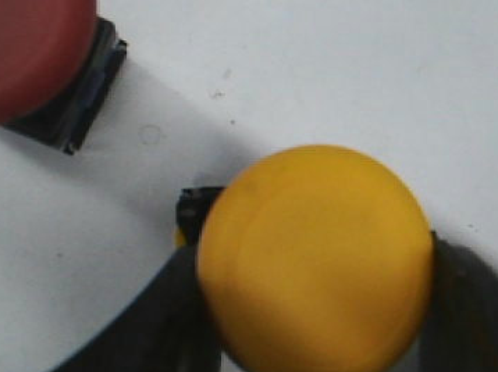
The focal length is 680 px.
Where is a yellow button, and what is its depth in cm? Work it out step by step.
Location: (317, 243)
Opposite edges: (211, 312), (429, 225)
Apparent size = sqrt((429 - 211)**2 + (312 - 225)**2) = 235 px
Physical size ~ 3.8 cm
Depth = focal length * physical size / apparent size = 680 * 3.8 / 235 = 11.0 cm
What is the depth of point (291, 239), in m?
0.106
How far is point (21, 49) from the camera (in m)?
0.101
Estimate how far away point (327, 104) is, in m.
0.190
